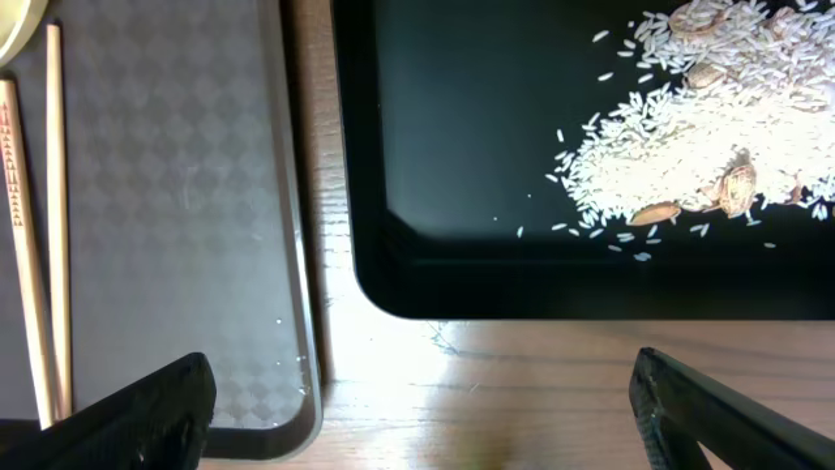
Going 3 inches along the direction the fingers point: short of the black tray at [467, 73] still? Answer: Yes
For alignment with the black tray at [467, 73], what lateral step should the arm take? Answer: 0.9 inches to the right
